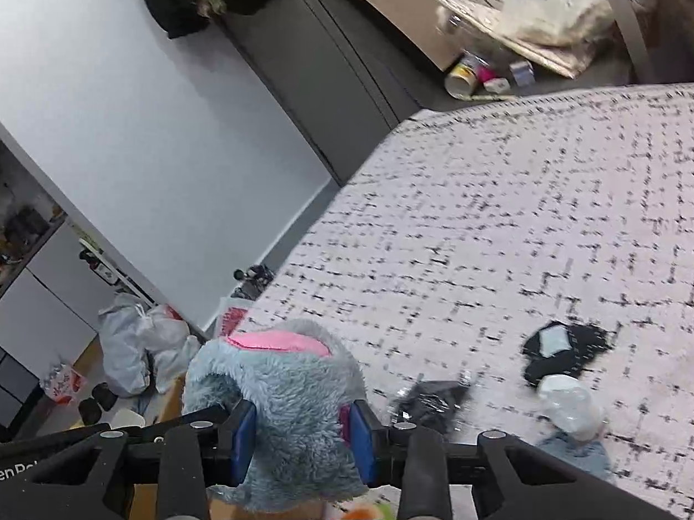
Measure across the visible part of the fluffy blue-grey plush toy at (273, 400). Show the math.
Physical size ≈ 6.5 cm
Opposite edges: (262, 334), (293, 506)
Size in pixels = √((293 - 262)² + (506 - 334)²) = 175 px
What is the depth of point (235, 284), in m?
1.638
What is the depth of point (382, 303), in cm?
44.6
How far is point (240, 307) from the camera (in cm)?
139.4
